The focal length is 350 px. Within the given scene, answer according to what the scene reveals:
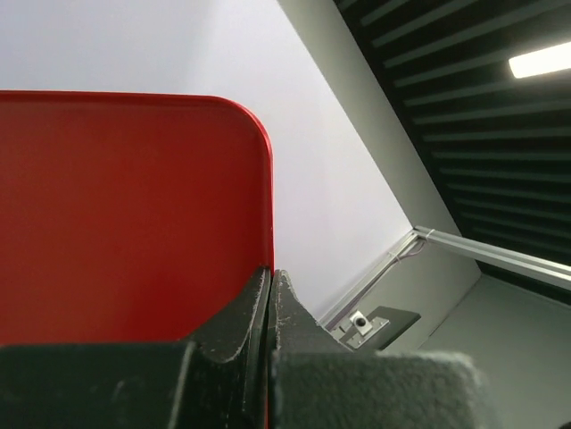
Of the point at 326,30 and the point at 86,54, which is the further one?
the point at 326,30

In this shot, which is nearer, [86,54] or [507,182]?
[86,54]

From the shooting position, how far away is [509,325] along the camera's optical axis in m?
2.641

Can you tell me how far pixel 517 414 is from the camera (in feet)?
6.982

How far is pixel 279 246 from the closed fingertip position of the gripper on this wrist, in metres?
0.675

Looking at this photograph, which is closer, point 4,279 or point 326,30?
point 4,279

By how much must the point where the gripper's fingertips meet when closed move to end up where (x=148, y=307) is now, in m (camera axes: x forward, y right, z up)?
(0.005, -0.055, -0.016)

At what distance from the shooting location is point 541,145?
6.573ft

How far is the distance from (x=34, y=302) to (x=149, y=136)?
0.301 feet

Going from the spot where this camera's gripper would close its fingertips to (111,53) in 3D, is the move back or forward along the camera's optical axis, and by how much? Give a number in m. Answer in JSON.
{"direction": "forward", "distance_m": 0.485}

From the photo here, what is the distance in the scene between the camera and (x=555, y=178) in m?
2.034

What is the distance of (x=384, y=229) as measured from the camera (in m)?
0.949

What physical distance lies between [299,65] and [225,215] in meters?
0.721

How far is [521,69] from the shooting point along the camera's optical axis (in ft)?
5.400

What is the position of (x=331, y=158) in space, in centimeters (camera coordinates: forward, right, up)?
(84.8, 9.8, 14.3)

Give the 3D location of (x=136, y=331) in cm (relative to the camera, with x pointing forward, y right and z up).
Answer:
(15.5, -7.0, -5.1)

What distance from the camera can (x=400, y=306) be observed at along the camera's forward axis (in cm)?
280.0

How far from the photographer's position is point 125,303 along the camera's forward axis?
0.154 metres

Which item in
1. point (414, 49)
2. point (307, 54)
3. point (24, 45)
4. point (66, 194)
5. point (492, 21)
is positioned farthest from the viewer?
point (414, 49)

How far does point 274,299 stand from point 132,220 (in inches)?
3.23

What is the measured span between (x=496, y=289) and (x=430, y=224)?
32.52 inches

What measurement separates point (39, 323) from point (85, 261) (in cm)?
3.7

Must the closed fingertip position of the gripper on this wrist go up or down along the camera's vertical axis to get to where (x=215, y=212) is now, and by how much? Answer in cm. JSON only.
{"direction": "up", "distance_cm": 2.7}

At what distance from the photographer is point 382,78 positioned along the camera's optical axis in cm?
257.9

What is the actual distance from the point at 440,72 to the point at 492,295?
1.936m

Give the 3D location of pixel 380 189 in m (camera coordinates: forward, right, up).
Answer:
(0.923, 0.237, 0.073)

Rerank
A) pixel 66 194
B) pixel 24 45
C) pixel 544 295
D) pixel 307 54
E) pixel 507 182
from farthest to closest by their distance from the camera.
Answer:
pixel 544 295 → pixel 507 182 → pixel 307 54 → pixel 24 45 → pixel 66 194
